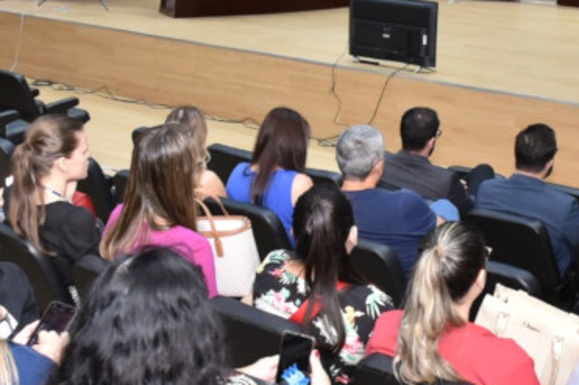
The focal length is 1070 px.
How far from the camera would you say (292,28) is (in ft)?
30.3

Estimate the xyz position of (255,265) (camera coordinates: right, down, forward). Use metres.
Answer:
(-0.11, 0.23, 3.48)

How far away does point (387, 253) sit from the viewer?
3.26 meters

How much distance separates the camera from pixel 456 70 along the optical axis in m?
7.37

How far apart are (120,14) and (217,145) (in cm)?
500

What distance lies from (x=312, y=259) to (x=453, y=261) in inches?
17.5

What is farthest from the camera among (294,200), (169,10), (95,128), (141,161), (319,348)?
(169,10)

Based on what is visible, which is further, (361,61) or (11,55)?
(11,55)

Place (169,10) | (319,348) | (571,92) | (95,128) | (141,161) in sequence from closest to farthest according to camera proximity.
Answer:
(319,348)
(141,161)
(571,92)
(95,128)
(169,10)

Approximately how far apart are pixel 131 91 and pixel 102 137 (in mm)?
1384

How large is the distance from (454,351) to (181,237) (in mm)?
1116

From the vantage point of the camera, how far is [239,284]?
3431 millimetres

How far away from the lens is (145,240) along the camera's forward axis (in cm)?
325

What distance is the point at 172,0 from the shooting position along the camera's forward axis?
9545 millimetres

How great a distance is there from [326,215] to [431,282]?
15.4 inches

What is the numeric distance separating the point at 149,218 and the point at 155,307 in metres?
1.58

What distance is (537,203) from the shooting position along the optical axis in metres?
4.00

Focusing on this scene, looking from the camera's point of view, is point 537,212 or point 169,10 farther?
point 169,10

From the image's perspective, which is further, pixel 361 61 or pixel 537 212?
pixel 361 61

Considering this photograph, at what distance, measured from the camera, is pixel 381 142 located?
145 inches

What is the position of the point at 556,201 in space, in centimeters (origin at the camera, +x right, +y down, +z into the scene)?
(102, 4, 400)

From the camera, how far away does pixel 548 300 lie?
396 cm

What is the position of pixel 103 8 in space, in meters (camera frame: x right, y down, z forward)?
(-1.70, -1.70, 10.07)
